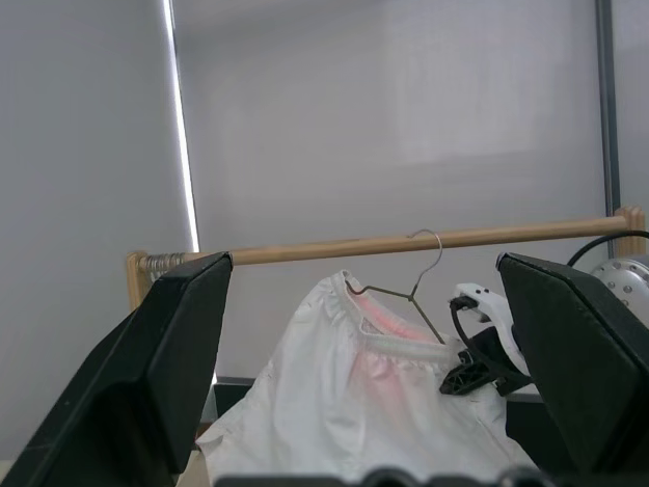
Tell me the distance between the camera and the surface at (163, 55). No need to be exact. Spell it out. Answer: one hundred eleven centimetres
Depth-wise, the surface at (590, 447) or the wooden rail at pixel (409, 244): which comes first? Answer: the surface at (590, 447)
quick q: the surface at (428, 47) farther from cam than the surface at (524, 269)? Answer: yes
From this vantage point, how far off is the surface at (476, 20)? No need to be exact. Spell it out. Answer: ninety-six centimetres
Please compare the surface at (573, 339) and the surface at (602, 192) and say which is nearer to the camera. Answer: the surface at (573, 339)
